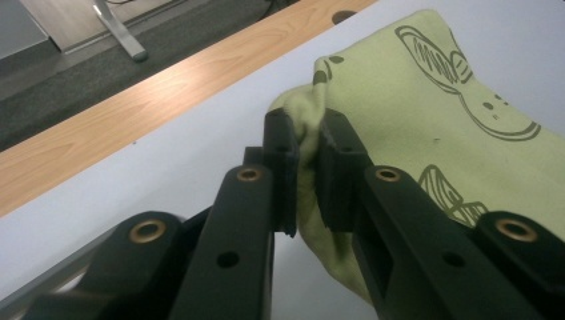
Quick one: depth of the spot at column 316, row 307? 21.3 cm
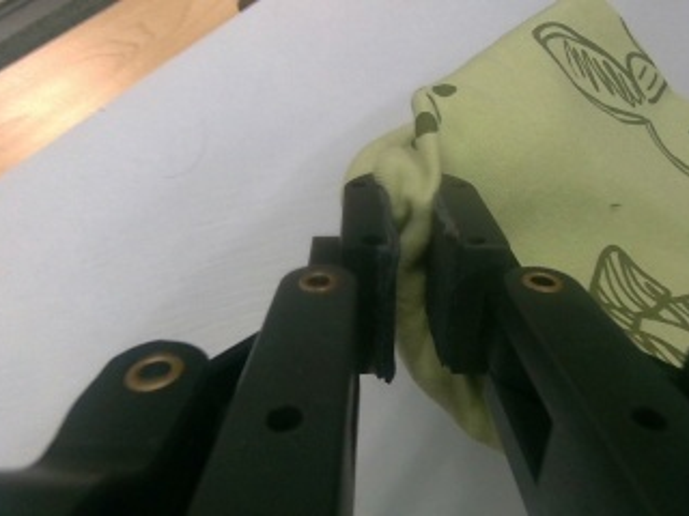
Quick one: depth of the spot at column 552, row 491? 6.3 cm
